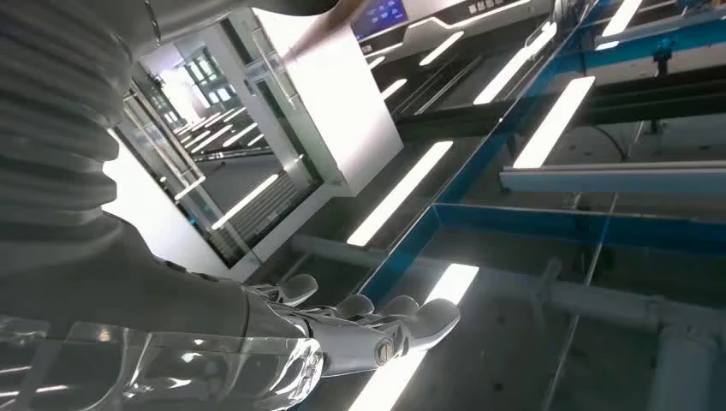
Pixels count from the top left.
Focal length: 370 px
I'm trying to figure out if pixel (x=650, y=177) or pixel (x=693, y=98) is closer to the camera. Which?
pixel (x=650, y=177)
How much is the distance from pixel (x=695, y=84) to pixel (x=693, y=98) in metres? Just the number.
0.09
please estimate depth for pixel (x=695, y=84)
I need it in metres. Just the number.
2.23
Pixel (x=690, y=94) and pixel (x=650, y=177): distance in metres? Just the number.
0.95
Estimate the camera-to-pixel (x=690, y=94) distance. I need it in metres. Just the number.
2.25
